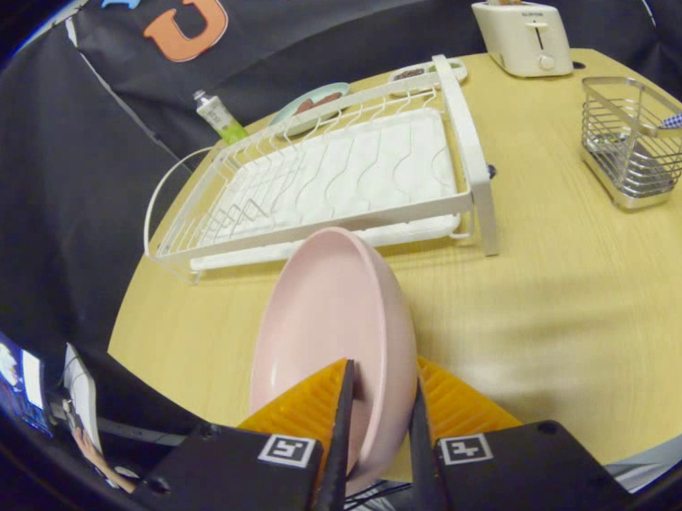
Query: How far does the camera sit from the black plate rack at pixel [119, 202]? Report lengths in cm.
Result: I don't see the black plate rack anywhere in the frame.
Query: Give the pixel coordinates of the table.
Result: [591, 312]
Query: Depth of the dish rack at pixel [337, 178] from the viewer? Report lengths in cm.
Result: around 36.1 centimeters
